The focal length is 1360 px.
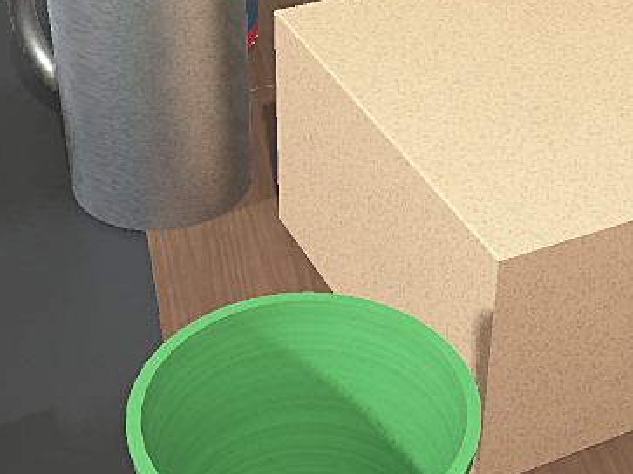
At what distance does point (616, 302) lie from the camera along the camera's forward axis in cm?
35.9

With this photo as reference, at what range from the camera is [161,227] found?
475 millimetres

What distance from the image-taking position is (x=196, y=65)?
0.44m

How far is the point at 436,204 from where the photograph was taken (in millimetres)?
354

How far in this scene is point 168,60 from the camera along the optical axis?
1.428ft

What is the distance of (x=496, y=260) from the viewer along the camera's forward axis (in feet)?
1.08

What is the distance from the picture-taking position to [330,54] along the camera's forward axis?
0.41 m

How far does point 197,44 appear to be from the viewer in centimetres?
43.7

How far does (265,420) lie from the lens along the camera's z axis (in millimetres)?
324
